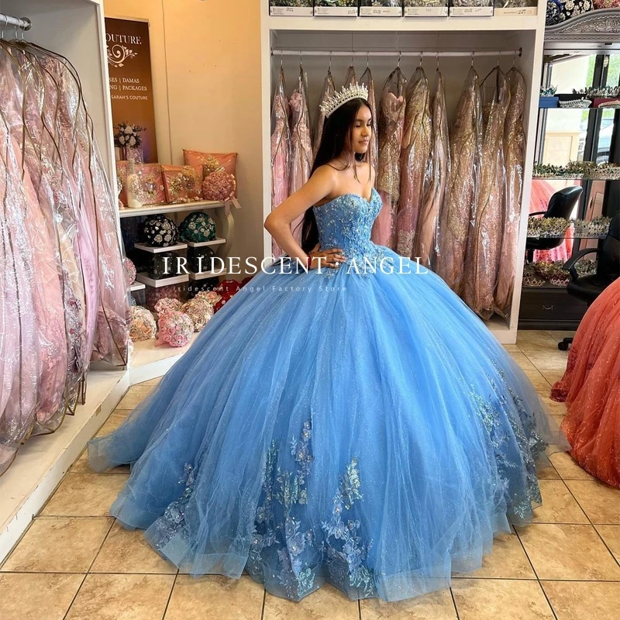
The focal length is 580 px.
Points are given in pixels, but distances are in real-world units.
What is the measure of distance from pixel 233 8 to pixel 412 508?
332cm

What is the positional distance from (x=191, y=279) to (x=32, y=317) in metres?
1.77

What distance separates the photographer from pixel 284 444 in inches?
67.1

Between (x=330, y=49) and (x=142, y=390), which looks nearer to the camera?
(x=142, y=390)

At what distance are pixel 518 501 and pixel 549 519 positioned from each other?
196mm

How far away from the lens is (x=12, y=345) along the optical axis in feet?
6.35

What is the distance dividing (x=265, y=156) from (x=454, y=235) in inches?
47.6

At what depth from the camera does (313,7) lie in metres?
3.09

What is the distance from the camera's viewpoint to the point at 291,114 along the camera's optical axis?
11.0 feet

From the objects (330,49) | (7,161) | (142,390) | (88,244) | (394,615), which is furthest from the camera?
(330,49)

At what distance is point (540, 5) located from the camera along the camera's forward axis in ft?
10.3

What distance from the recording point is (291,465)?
1686 millimetres

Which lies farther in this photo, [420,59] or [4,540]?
[420,59]

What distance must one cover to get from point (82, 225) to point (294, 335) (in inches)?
47.7

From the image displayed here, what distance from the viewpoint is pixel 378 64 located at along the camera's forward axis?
3.61 metres

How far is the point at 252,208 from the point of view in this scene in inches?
159

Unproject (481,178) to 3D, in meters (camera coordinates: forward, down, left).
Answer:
(3.43, -0.77, -1.01)

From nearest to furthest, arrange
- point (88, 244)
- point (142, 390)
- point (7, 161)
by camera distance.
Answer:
point (7, 161)
point (88, 244)
point (142, 390)

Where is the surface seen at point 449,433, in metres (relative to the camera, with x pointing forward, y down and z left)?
(1.69, 0.36, -0.40)

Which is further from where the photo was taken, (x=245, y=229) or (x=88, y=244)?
(x=245, y=229)

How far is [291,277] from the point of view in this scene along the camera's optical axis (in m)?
2.12

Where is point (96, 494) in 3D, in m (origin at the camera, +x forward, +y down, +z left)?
(2.15, 0.68, 0.79)

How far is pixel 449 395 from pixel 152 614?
1052 millimetres
